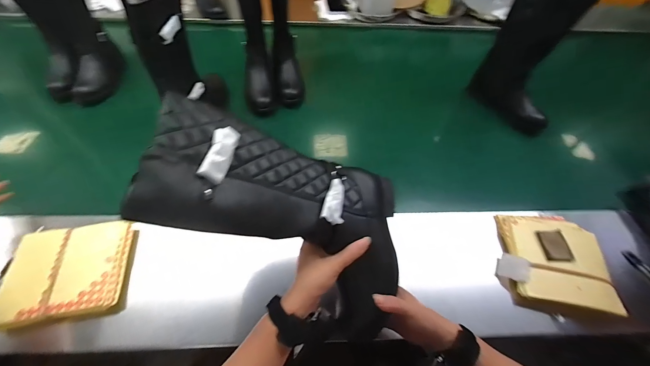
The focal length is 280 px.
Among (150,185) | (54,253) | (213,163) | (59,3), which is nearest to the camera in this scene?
(150,185)

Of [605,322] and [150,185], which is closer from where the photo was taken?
[150,185]

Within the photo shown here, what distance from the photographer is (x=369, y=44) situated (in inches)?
46.86

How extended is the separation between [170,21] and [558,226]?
2.891 ft

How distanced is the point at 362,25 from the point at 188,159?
3.464 ft

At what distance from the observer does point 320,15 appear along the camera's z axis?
110.9cm

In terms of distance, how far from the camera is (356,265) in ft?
1.33

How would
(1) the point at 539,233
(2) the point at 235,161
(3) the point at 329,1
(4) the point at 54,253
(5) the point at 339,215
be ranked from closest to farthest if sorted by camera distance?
(2) the point at 235,161
(5) the point at 339,215
(4) the point at 54,253
(1) the point at 539,233
(3) the point at 329,1

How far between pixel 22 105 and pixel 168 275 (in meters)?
1.85

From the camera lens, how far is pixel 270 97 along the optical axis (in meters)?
0.79

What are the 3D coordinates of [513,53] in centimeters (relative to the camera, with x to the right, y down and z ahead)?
(51.6, -35.3, 76.6)

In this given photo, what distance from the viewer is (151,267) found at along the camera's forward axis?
2.574ft

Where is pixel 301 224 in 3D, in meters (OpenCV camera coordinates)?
(-0.030, 0.054, 0.363)

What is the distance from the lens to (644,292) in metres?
0.60

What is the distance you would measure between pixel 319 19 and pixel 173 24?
2.411 feet

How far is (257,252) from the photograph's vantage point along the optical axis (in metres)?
0.94

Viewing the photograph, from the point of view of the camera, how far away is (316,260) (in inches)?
15.40

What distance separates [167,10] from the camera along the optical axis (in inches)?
20.83

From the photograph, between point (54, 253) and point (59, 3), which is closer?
point (54, 253)

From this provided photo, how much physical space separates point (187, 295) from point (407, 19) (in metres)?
1.28

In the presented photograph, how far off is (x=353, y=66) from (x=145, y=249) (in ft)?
3.55

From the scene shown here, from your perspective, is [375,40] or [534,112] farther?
[375,40]

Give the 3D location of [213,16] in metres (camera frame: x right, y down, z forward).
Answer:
(-0.417, -0.621, 1.046)
